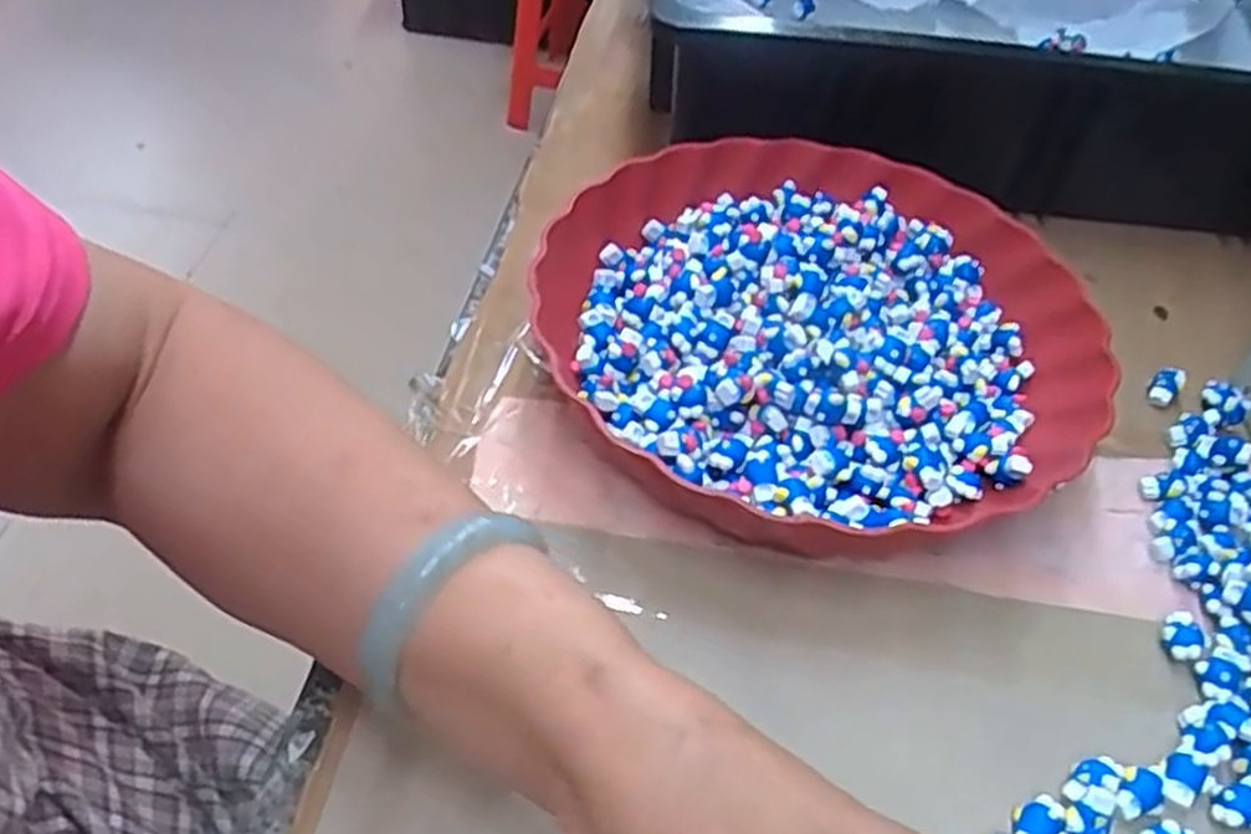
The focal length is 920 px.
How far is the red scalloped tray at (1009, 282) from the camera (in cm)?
41.2
